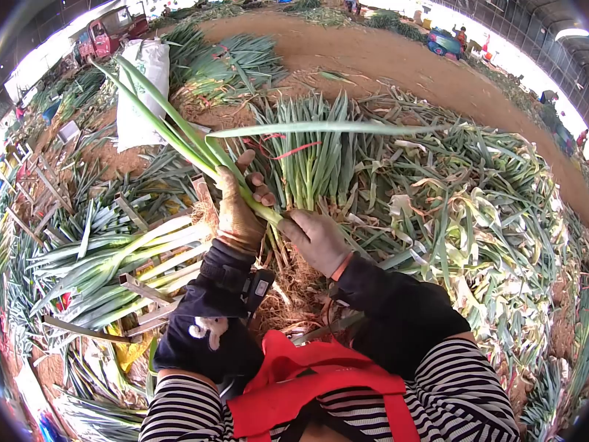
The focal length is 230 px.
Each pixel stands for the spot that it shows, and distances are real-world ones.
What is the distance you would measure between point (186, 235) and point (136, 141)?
919 millimetres

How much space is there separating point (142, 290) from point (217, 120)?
3.883ft

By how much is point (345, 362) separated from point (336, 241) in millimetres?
257

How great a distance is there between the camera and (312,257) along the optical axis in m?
0.344

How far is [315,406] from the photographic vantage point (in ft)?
0.684

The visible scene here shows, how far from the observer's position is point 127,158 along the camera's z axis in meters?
1.181

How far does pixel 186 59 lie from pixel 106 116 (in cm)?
101.4

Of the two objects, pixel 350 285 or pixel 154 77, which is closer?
pixel 350 285

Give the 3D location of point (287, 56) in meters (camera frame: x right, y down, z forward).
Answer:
(-0.083, -1.784, 1.987)

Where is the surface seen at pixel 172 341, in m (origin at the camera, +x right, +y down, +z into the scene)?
(-0.178, 0.175, 0.260)

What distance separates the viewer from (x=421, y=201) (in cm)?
86.9

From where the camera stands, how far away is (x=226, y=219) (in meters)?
0.325

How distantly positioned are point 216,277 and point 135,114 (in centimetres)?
129.9

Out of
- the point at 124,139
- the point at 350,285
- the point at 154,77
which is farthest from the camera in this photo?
the point at 124,139

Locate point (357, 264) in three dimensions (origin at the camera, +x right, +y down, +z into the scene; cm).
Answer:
(9.5, 6.5, 32.7)

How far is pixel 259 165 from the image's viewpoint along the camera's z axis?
3.486ft

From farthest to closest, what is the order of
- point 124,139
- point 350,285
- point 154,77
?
1. point 124,139
2. point 154,77
3. point 350,285

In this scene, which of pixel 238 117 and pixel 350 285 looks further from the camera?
pixel 238 117

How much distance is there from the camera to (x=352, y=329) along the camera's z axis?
2.305 feet

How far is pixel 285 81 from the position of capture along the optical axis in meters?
1.573

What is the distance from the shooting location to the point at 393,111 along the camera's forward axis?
4.586 ft

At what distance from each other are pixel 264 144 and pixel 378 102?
986 millimetres
